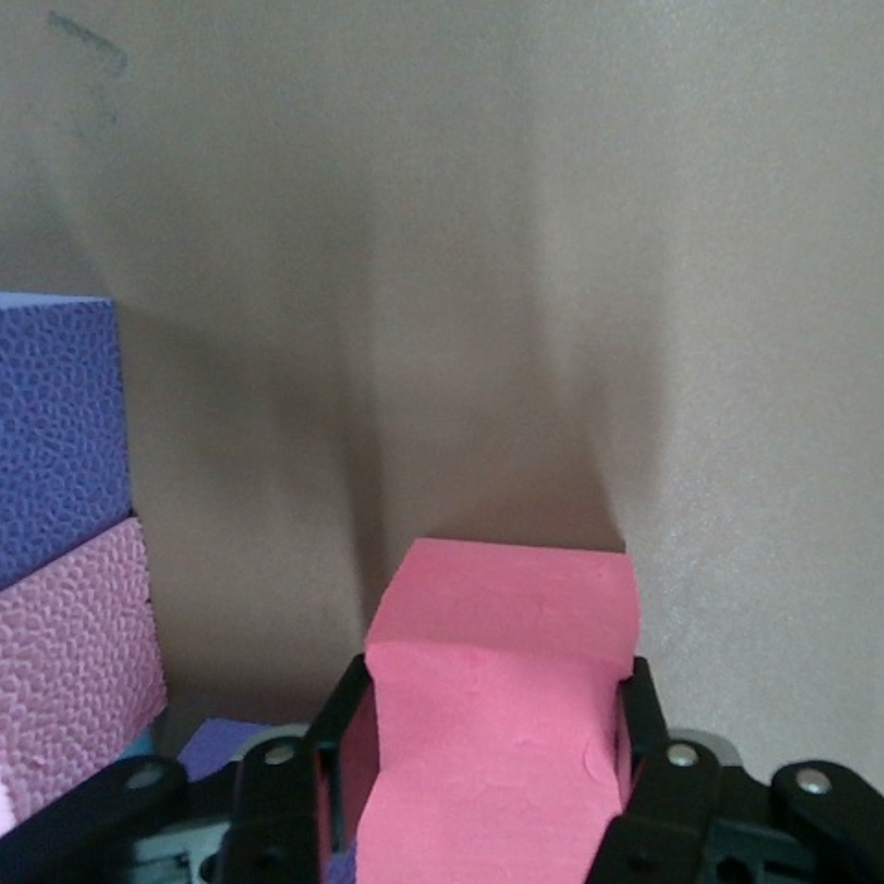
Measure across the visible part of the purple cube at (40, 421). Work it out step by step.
Physical span: about 6.2 cm
Opposite edges: (40, 297), (40, 568)
Span in pixels = 568 - 297 = 271 px
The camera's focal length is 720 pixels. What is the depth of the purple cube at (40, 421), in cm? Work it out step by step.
Depth = focal length * physical span / span in pixels = 720 * 6.2 / 271 = 16.5 cm
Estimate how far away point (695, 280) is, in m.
0.18
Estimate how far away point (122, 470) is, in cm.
19.2
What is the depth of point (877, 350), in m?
0.18
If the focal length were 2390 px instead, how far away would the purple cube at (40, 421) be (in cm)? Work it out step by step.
Depth = focal length * physical span / span in pixels = 2390 * 6.2 / 271 = 54.7 cm
